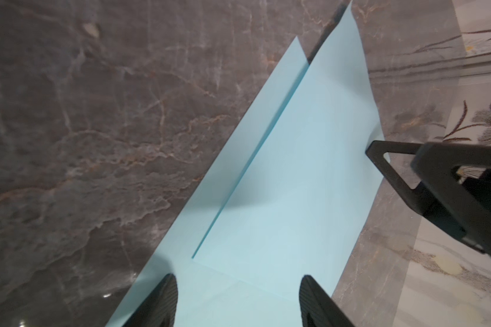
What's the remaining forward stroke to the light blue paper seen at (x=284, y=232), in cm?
5.0 centimeters
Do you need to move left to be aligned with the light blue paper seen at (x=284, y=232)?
nope
